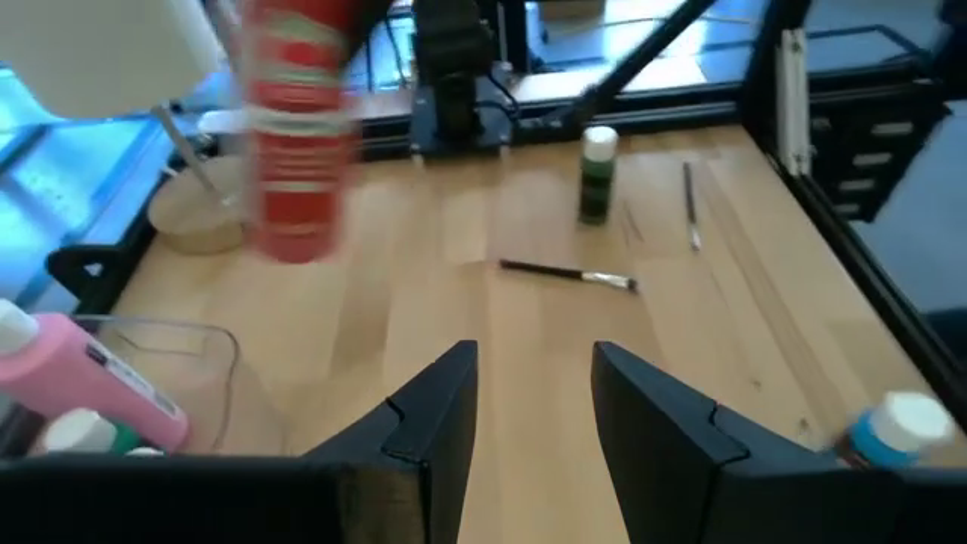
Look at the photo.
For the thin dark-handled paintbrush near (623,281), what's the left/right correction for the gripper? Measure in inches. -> 4.5 inches right, roughly.
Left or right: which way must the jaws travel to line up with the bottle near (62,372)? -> My answer: left.
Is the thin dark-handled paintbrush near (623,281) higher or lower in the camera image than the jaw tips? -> The thin dark-handled paintbrush near (623,281) is higher in the camera image.
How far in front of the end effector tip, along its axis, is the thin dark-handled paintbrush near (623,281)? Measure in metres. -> Roughly 0.329 metres.
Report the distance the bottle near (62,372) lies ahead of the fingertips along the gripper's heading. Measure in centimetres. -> It's 15.4 centimetres.
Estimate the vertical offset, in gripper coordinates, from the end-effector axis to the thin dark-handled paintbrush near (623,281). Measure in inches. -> The gripper should go 4.1 inches down.
